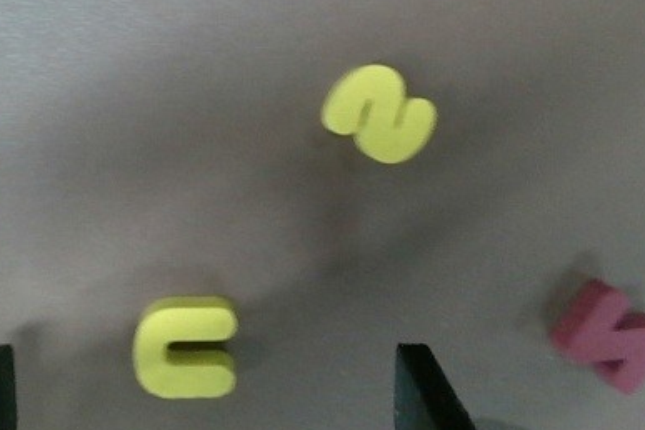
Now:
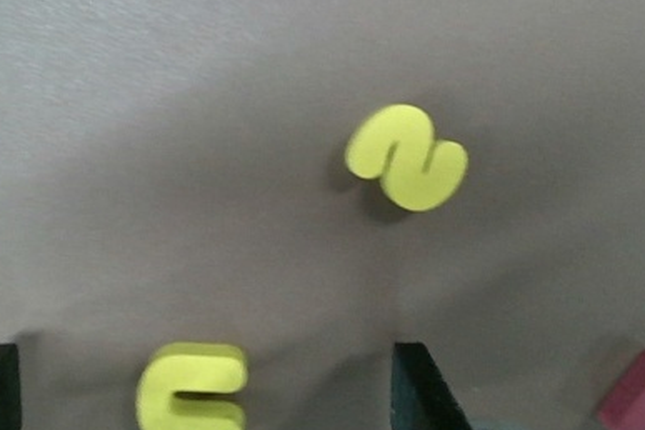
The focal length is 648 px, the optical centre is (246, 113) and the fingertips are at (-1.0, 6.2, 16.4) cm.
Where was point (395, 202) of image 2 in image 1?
[370, 156]
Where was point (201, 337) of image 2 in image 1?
[191, 290]
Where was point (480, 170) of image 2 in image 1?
[446, 124]
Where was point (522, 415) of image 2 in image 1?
[484, 344]
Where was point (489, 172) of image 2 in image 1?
[454, 125]
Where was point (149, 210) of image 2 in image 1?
[136, 172]
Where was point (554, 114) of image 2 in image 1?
[511, 70]
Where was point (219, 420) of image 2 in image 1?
[212, 367]
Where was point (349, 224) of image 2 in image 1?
[327, 177]
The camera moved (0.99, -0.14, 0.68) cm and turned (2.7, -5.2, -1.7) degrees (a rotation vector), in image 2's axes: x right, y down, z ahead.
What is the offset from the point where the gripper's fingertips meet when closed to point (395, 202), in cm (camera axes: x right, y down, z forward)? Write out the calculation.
Same point in image 1: (370, 156)
Lens distortion: small
Corrected for the turn = (370, 156) rotated by (-2.7, 5.2, 1.7) degrees = (431, 193)
Shift in x = 431 - 395 = 36 px
Pixels from centre = 431 - 246 = 185 px
Depth = (focal length · move right - pixels from centre · move ahead) / shift = (648 · 0.99 - 185 · 0.68) / 36 = (641.52 - 125.8) / 36 = 515.72 / 36 = 14.3 cm
Right of the camera = (x - centre x) · depth / focal length = (395 - 246) · 14.3 / 648 = 3.3 cm
Down from the camera = (y - centre y) · depth / focal length = (202 - 113) · 14.3 / 648 = 2.0 cm
From the fingertips = (right, down, depth) - fingertips = (3.3, 2.0, 14.3) - (-1.0, 6.2, 16.4) = (4.3, -4.2, -2.1) cm
Between the fingers? no
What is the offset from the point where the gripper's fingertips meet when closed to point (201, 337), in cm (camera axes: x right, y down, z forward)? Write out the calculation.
Same point in image 1: (191, 290)
Lens distortion: small
Corrected for the turn = (191, 290) rotated by (-2.7, 5.2, 1.7) degrees = (244, 322)
Shift in x = 244 - 201 = 43 px
Pixels from centre = 244 - 246 = -2 px
Depth = (focal length · move right - pixels from centre · move ahead) / shift = (648 · 0.99 - (-2) · 0.68) / 43 = (641.52 - (-1.36)) / 43 = 642.88 / 43 = 15.0 cm
Right of the camera = (x - centre x) · depth / focal length = (201 - 246) · 15.0 / 648 = -1.0 cm
Down from the camera = (y - centre y) · depth / focal length = (337 - 113) · 15.0 / 648 = 5.2 cm
From the fingertips = (right, down, depth) - fingertips = (-1.0, 5.2, 15.0) - (-1.0, 6.2, 16.4) = (0.0, -1.0, -1.4) cm
Between the fingers? maybe
